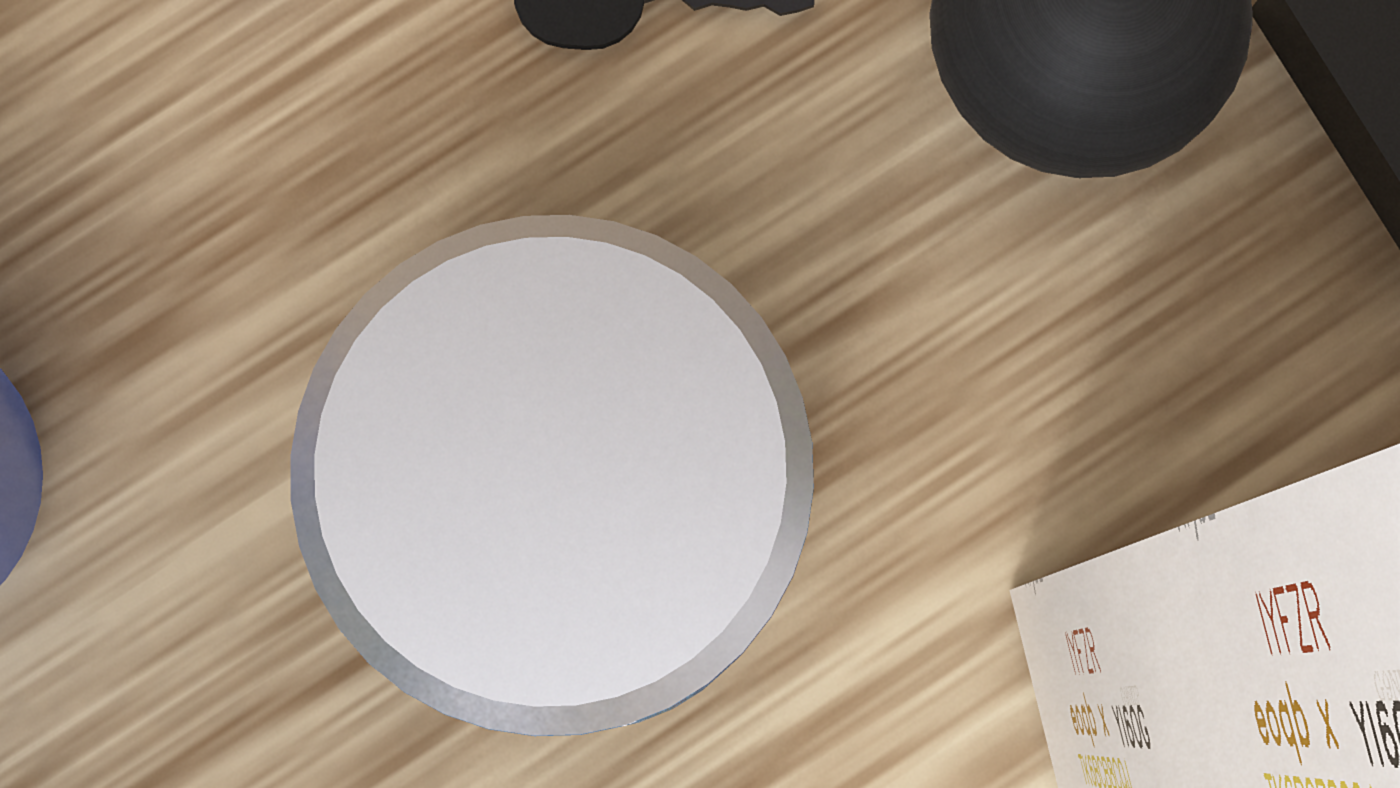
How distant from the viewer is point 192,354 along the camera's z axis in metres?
0.448

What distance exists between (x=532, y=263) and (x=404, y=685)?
6.2 cm

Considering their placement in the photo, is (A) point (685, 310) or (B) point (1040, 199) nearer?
(A) point (685, 310)

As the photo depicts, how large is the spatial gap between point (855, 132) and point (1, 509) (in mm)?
170

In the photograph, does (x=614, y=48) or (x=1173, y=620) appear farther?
(x=614, y=48)

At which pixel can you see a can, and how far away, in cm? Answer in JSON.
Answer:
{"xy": [552, 475], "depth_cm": 33.6}

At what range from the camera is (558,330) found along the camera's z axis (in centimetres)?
33.8

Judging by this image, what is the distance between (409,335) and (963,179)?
0.494 feet

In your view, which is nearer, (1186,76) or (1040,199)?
(1186,76)

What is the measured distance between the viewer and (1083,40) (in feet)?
1.320

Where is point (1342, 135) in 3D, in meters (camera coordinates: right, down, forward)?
(0.120, -0.048, 0.449)

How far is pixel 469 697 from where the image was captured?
33.2cm

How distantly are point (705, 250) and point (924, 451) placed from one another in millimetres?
56

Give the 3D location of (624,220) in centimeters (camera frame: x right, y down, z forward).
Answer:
(-1.4, -3.3, 45.2)

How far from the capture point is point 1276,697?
264mm

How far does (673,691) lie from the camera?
0.334m

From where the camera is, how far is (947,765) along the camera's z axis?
1.442 ft

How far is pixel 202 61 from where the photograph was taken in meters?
0.456
